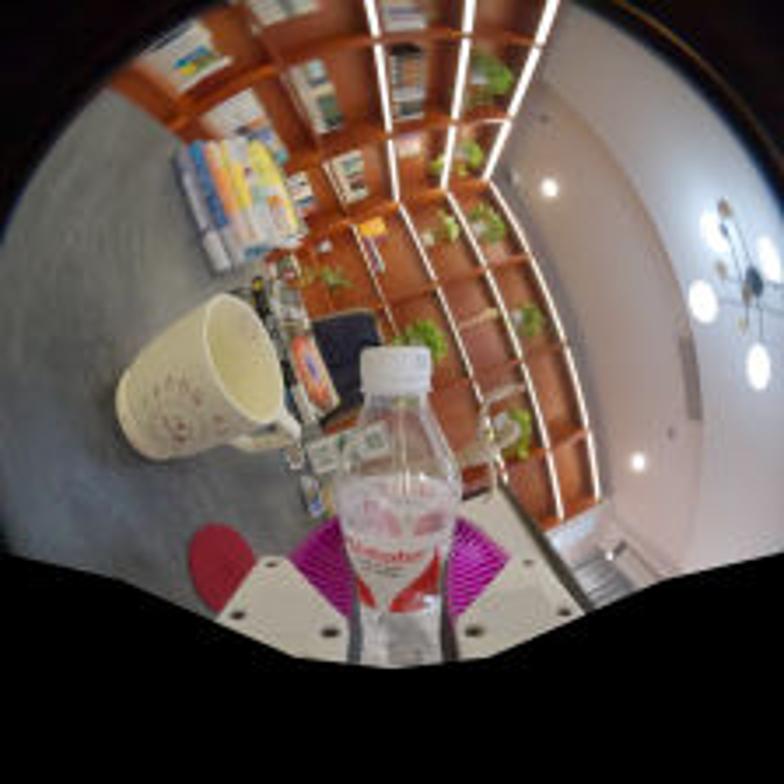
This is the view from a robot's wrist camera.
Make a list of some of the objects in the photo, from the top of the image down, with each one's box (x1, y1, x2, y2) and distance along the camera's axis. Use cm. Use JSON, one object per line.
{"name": "book", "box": [189, 140, 245, 266], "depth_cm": 30.8}
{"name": "book", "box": [175, 147, 231, 273], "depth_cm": 32.7}
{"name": "green potted plant", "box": [469, 203, 508, 245], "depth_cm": 214.0}
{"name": "green potted plant", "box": [318, 266, 350, 298], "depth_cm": 240.0}
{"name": "cream mug", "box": [116, 294, 301, 458], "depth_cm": 13.3}
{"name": "green potted plant", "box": [511, 304, 546, 336], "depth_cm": 223.5}
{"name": "black chair", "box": [312, 308, 385, 427], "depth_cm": 104.1}
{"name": "green potted plant", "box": [392, 318, 448, 364], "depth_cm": 225.1}
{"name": "green potted plant", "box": [504, 410, 532, 458], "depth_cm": 222.1}
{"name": "red round coaster", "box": [189, 525, 256, 612], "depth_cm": 19.3}

